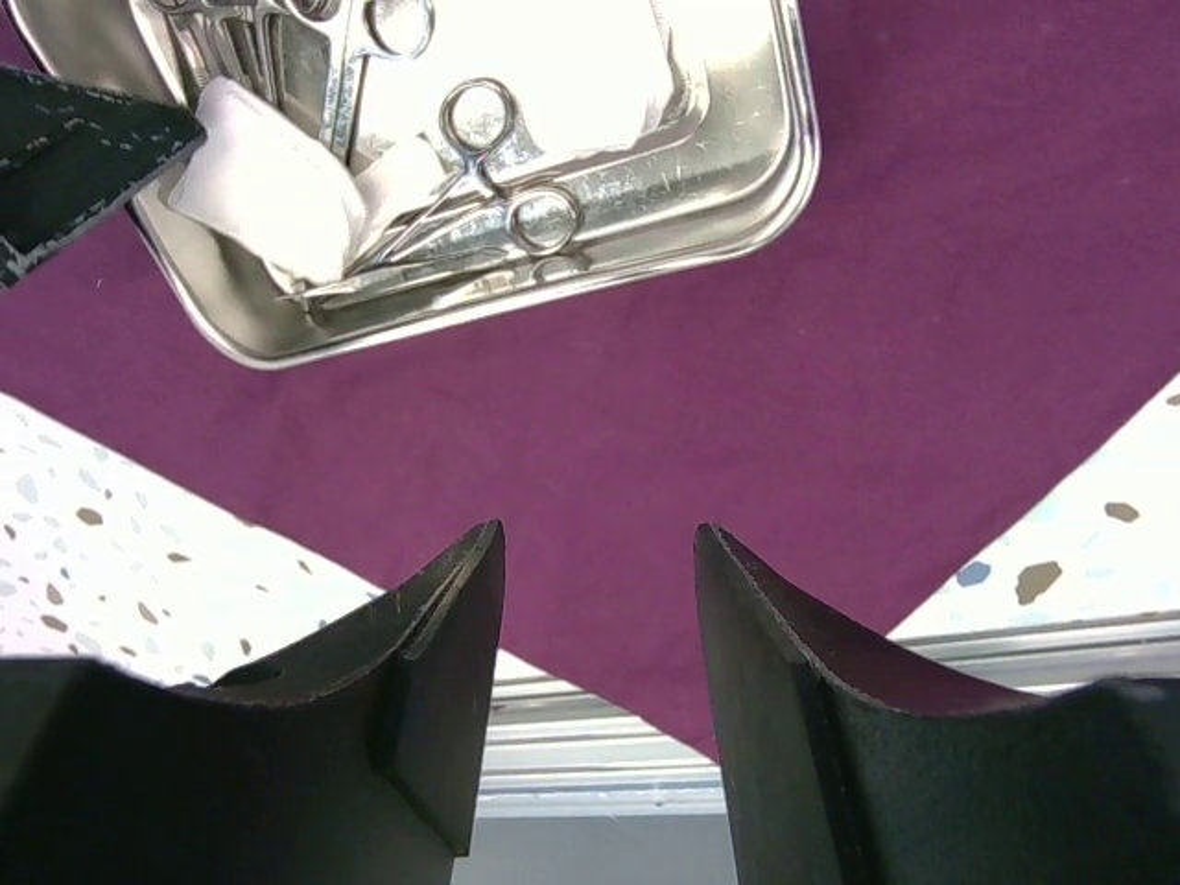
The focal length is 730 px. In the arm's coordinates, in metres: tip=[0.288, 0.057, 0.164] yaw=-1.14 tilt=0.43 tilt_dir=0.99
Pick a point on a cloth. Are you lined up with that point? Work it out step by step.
Cloth: at (858, 395)
Where the gripper would land: (694, 310)
Gap right in the image ≈ 0.065 m
Gap up in the image ≈ -0.030 m
Image right, in the arm's axes = (cos(yaw), sin(yaw)) = (cos(-1.14), sin(-1.14)) = (0.418, -0.909)
Image up, in the arm's axes = (-sin(yaw), cos(yaw)) = (0.909, 0.418)
Move = gap right × image right + gap up × image up = 0.065 × (0.418, -0.909) + (-0.030) × (0.909, 0.418) = (0.000, -0.072) m
Goal = tip + move = (0.288, 0.057) + (0.000, -0.072) = (0.288, -0.015) m
Distance to move = √(0.000² + (-0.072)²) = 0.072 m
Lined up (within 0.02 m)? 0.072 ≥ 0.02, so no
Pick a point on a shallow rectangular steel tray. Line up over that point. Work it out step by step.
Shallow rectangular steel tray: at (723, 176)
Where the gripper would land: (694, 310)
Gap right in the image ≈ 0.008 m
Gap up in the image ≈ 0.049 m
Image right, in the arm's axes = (cos(yaw), sin(yaw)) = (cos(-1.14), sin(-1.14)) = (0.418, -0.909)
Image up, in the arm's axes = (-sin(yaw), cos(yaw)) = (0.909, 0.418)
Move = gap right × image right + gap up × image up = 0.008 × (0.418, -0.909) + 0.049 × (0.909, 0.418) = (0.048, 0.013) m
Goal = tip + move = (0.288, 0.057) + (0.048, 0.013) = (0.336, 0.070) m
Distance to move = √(0.048² + 0.013²) = 0.050 m
Lined up to begin with (within 0.02 m)? 0.050 ≥ 0.02, so no
